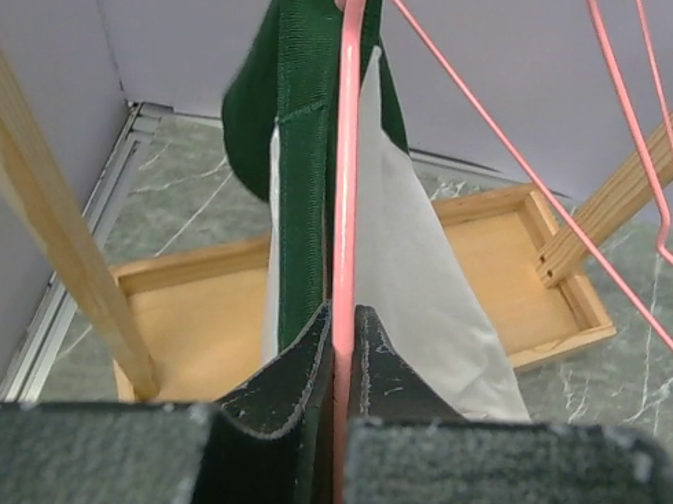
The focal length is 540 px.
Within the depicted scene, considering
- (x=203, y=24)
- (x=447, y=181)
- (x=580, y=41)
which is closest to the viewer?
(x=580, y=41)

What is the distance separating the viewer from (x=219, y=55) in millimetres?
709

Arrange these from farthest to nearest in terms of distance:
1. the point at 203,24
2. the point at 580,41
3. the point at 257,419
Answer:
the point at 203,24 → the point at 580,41 → the point at 257,419

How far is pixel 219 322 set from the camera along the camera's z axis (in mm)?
635

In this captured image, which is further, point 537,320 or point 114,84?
point 114,84

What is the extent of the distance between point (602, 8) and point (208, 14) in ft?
1.502

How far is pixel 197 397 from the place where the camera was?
23.30 inches

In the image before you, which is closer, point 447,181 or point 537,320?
point 537,320

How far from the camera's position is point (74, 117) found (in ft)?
2.172

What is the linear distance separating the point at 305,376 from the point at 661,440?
2.337ft

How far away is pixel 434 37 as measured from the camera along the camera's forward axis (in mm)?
652

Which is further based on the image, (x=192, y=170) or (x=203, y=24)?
(x=192, y=170)

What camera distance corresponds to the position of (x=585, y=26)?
1.959 feet

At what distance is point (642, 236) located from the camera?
0.790 m

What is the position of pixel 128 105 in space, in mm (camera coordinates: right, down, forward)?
(-301, -214, 800)

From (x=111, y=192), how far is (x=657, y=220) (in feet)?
2.622

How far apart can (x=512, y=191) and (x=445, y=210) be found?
105 millimetres

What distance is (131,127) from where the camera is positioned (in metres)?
0.783

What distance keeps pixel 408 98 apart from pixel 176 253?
14.68 inches

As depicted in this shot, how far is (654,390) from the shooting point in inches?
26.29

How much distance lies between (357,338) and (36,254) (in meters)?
0.618

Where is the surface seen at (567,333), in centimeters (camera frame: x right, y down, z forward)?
(30.4, 10.7, 68.4)

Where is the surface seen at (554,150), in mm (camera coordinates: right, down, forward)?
(321, -150, 769)
